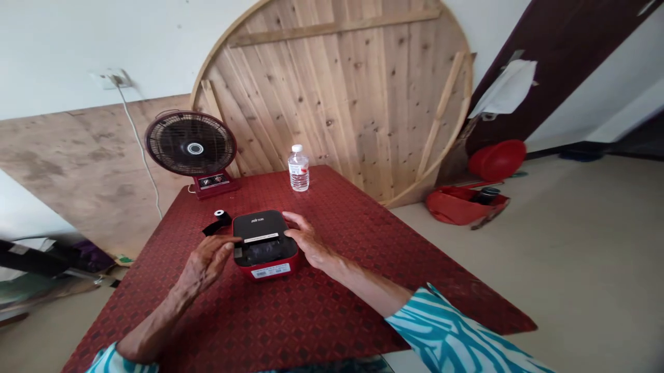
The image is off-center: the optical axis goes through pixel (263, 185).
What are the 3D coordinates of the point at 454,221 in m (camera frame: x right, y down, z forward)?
(1.384, 0.350, 1.210)

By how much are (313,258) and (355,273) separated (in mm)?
64

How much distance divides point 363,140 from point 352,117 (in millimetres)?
193

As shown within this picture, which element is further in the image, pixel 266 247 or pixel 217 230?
pixel 217 230

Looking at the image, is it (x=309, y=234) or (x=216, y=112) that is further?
(x=216, y=112)

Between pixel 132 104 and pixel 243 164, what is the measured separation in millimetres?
574

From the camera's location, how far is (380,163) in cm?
107.3

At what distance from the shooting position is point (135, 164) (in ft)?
2.78

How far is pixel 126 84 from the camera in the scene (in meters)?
0.66

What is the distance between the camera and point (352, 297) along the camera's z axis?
0.30 m

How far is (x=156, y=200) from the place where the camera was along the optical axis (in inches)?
37.02

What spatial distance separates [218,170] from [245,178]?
0.445ft

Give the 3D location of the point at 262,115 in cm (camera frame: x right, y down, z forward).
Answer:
(-0.5, -43.9, 79.1)

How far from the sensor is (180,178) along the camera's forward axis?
1.03m

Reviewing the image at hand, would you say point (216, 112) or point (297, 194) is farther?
point (216, 112)

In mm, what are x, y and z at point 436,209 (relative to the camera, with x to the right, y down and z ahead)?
(1302, 247, 1260)

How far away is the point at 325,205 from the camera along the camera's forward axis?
1.775ft

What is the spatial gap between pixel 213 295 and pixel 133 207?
3.112ft

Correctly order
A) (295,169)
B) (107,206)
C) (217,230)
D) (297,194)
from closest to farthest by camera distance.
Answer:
1. (217,230)
2. (295,169)
3. (297,194)
4. (107,206)

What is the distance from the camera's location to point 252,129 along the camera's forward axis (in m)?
0.83

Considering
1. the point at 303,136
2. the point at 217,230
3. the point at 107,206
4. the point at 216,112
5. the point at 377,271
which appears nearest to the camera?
the point at 377,271

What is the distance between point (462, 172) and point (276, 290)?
2.30m

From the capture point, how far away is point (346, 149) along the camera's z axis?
972 mm
